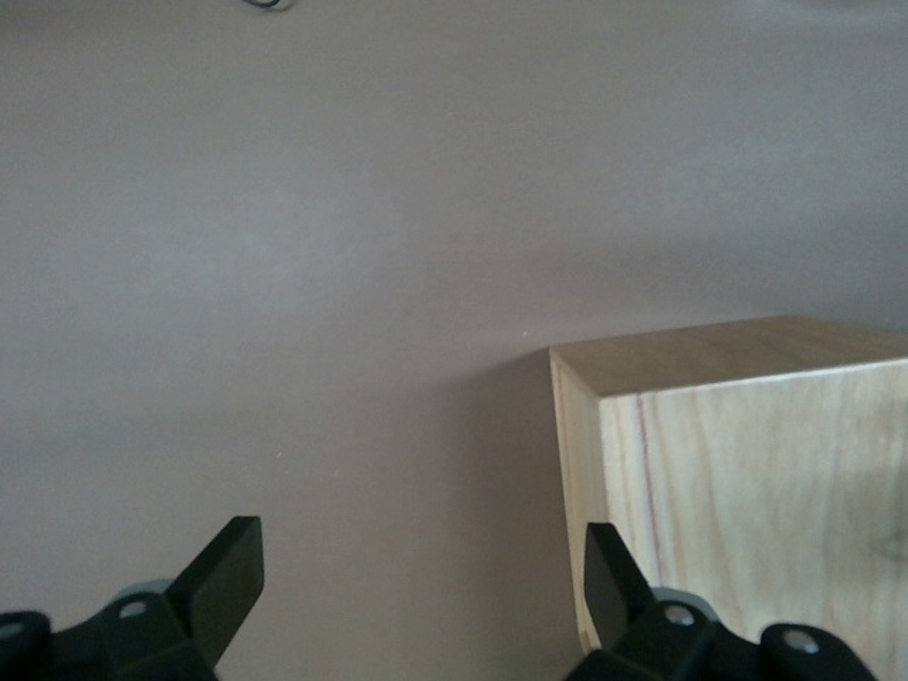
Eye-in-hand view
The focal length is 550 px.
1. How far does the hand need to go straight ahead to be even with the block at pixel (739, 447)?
That'd be 8.7 inches.
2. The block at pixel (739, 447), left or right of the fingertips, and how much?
Just about 8.2 inches to the right.
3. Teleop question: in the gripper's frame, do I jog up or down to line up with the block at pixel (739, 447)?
It's down.
